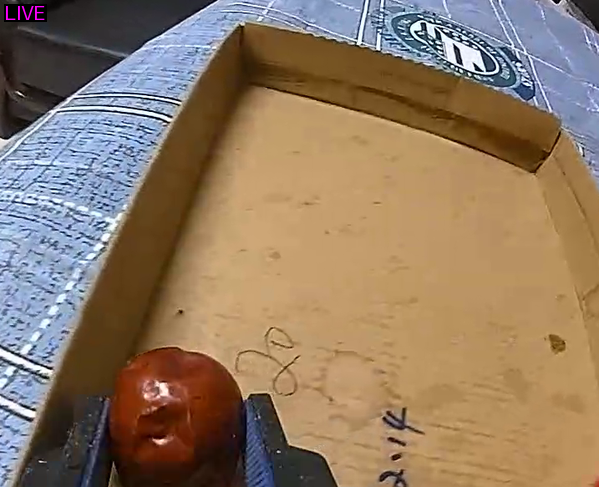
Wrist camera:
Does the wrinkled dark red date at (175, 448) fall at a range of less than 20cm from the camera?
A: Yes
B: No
A
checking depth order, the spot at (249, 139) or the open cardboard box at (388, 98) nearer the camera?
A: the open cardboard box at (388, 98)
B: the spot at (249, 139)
B
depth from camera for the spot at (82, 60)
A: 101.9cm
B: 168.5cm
A
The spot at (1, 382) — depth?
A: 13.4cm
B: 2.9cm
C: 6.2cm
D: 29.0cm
A
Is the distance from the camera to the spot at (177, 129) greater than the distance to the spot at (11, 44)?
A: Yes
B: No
B
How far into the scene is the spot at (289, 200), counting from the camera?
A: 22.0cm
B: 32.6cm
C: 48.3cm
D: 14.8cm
A
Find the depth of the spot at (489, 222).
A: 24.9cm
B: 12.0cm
A
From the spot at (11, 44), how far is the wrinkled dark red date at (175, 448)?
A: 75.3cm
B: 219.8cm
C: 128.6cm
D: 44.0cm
C
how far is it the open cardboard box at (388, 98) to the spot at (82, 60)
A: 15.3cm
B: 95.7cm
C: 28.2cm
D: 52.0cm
B
